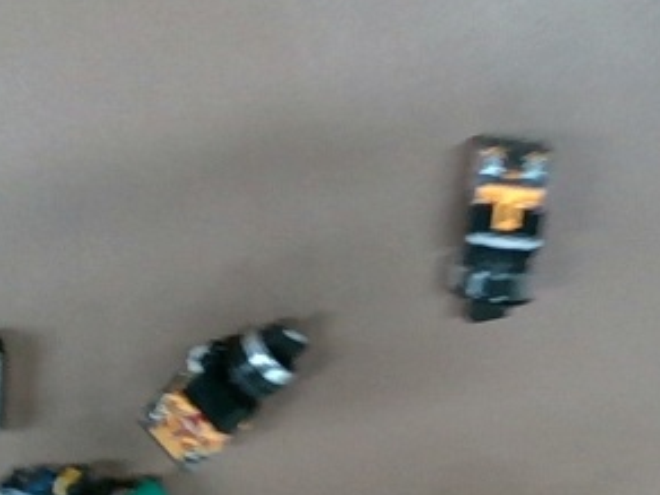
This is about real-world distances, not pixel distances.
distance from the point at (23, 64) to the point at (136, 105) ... 54 mm.
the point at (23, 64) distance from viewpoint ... 391 mm.
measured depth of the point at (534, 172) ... 346 mm.
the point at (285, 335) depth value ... 389 mm.
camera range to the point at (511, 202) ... 347 mm.
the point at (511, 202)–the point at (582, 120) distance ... 54 mm.
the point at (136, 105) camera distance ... 388 mm.
